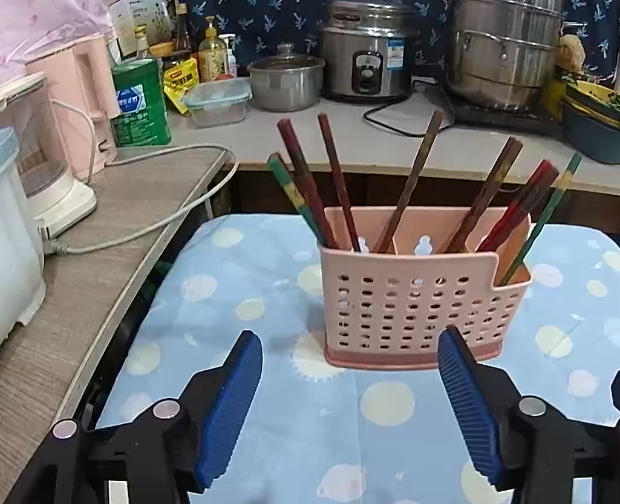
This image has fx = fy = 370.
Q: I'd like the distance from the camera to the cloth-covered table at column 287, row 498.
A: about 25.8 centimeters
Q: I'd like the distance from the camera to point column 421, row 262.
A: about 26.3 centimeters
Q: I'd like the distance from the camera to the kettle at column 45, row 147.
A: about 48.0 centimeters
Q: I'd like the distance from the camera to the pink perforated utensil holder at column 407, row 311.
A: about 29.9 centimeters
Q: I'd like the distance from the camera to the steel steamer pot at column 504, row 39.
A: about 60.1 centimeters
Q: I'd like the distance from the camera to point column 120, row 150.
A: about 66.5 centimeters
